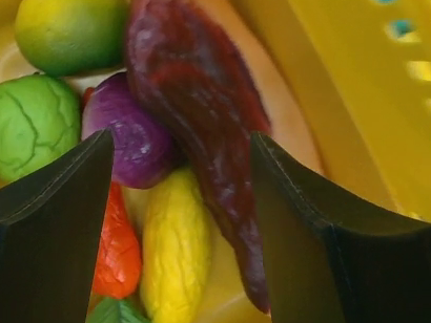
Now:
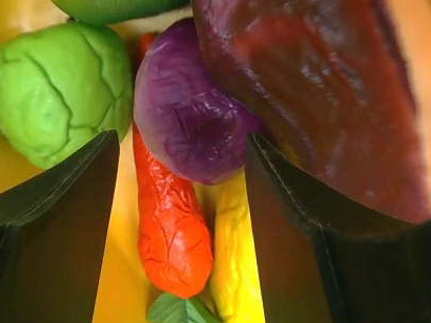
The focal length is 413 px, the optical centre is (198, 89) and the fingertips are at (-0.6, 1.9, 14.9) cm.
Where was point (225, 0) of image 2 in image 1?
[143, 51]
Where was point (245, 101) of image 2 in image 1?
[158, 117]
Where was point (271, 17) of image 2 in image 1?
[172, 62]
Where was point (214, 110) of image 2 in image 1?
[139, 126]
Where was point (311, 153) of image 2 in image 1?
[203, 152]
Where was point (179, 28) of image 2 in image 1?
[113, 78]
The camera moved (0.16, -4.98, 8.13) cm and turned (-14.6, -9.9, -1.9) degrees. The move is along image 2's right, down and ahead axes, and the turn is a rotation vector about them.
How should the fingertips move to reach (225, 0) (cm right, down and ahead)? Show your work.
Same point in image 1: (143, 51)
Lens distortion: small
Corrected for the turn = (143, 51) rotated by (14.6, 9.9, 1.9) degrees = (217, -60)
Parallax in y = -60 - 0 = -60 px
Pixels from centre = -60 - 89 = -149 px
Depth = (focal length * move down - pixels from centre * move ahead) / parallax = (413 * (-4.98) - (-149) * 8.13) / (-60) = (-2056.74 - (-1211.37)) / (-60) = -845.37 / (-60) = 14.1 cm
Right of the camera = (x - centre x) * depth / focal length = (225 - 198) * 14.1 / 413 = 0.9 cm
Down from the camera = (y - centre y) * depth / focal length = (0 - 89) * 14.1 / 413 = -3.0 cm
From the fingertips = (right, down, depth) - fingertips = (0.9, -3.0, 14.1) - (-0.6, 1.9, 14.9) = (1.5, -4.9, -0.8) cm
Between the fingers? no
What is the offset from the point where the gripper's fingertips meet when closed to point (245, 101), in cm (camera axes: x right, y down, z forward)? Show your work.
Same point in image 1: (158, 117)
Lens distortion: small
Corrected for the turn = (158, 117) rotated by (14.6, 9.9, 1.9) degrees = (231, 10)
Parallax in y = 10 - 101 = -91 px
Pixels from centre = 10 - 89 = -79 px
Depth = (focal length * move down - pixels from centre * move ahead) / parallax = (413 * (-4.98) - (-79) * 8.13) / (-91) = (-2056.74 - (-642.27)) / (-91) = -1414.47 / (-91) = 15.5 cm
Right of the camera = (x - centre x) * depth / focal length = (245 - 198) * 15.5 / 413 = 1.8 cm
Down from the camera = (y - centre y) * depth / focal length = (101 - 89) * 15.5 / 413 = 0.5 cm
From the fingertips = (right, down, depth) - fingertips = (1.8, 0.5, 15.5) - (-0.6, 1.9, 14.9) = (2.4, -1.4, 0.6) cm
Between the fingers? no
